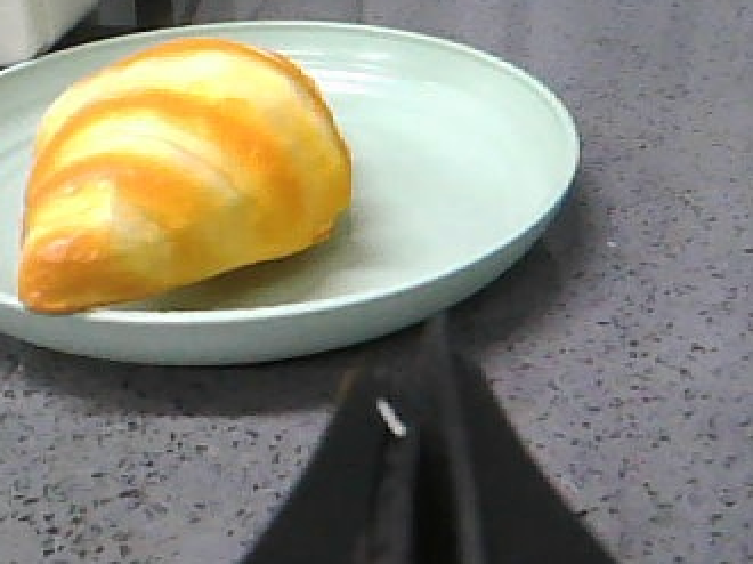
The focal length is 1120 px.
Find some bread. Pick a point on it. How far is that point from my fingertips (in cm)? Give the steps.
Where the fingertips would meet: at (423, 453), depth ≈ 11.7 cm
Bread: at (190, 160), depth ≈ 26.1 cm
Forward = object depth - fingertip depth = 26.1 - 11.7 = 14.4 cm
Right of the fingertips ≈ -5.0 cm
Down from the fingertips ≈ -2.8 cm
Distance = sqrt(forward^2 + right^2 + down^2) = sqrt(14.4^2 + (-5.0)^2 + (-2.8)^2) = 15.5 cm
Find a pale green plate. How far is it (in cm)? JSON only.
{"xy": [464, 149], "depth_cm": 36.8}
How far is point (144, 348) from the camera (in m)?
0.249
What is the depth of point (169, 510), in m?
0.231
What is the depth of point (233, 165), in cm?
26.8
